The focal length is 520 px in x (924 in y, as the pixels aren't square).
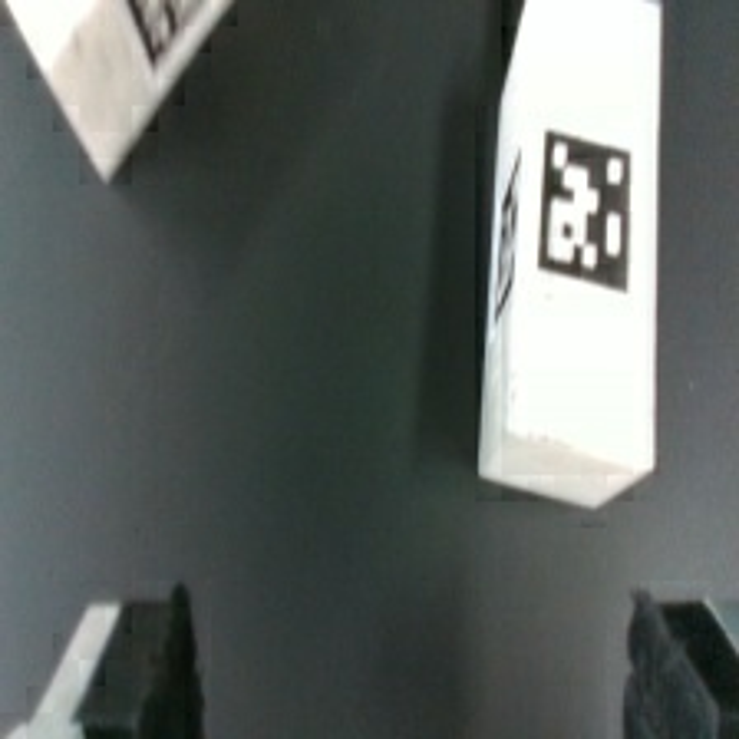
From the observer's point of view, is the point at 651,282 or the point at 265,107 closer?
the point at 651,282

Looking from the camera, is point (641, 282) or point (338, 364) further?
point (338, 364)

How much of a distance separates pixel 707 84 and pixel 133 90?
16.6 cm

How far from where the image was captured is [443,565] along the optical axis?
0.440 ft

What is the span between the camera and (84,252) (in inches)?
5.66

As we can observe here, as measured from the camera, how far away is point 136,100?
147 mm

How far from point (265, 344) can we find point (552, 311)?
0.243ft

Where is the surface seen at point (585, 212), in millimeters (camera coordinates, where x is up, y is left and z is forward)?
(19, -47, 116)

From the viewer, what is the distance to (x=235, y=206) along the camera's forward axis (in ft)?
0.481

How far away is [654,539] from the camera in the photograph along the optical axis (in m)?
0.137

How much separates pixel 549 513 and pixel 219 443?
0.286 feet

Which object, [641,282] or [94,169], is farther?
[94,169]

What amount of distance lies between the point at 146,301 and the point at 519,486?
0.104m

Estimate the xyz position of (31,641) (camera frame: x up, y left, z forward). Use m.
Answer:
(-0.039, 0.085, 0.129)

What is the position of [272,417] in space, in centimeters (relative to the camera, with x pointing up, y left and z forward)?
(-0.8, 2.7, 13.9)

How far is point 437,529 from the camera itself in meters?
0.135

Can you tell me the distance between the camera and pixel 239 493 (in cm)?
13.6

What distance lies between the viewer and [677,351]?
14.4 centimetres

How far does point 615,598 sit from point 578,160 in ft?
0.210

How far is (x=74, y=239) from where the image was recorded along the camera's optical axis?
0.144 meters

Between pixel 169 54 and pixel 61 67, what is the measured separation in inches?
1.20
